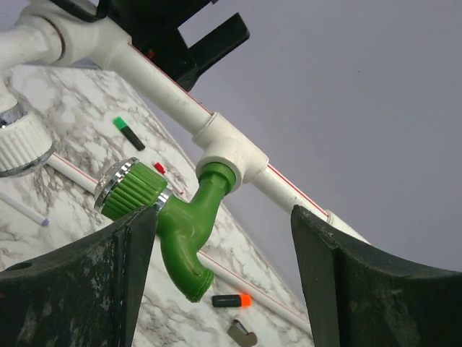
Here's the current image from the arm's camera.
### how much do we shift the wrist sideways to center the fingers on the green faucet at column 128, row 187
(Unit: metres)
0.052 metres to the left

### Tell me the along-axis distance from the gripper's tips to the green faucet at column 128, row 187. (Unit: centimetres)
1.4 centimetres

